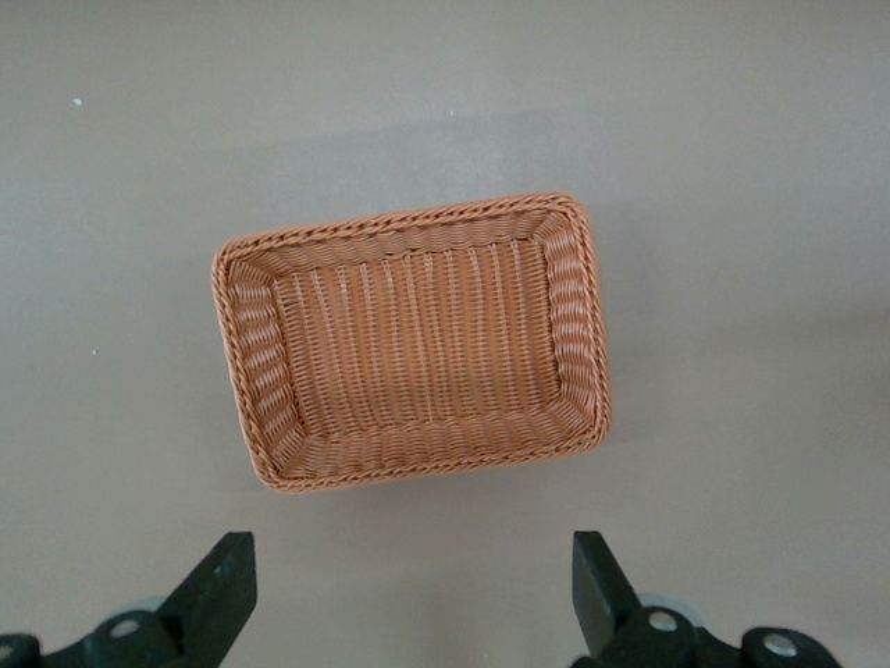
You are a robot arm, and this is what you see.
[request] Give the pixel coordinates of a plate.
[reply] Can't see any plate
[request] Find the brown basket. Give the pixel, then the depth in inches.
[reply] (417, 468), 20.0 inches
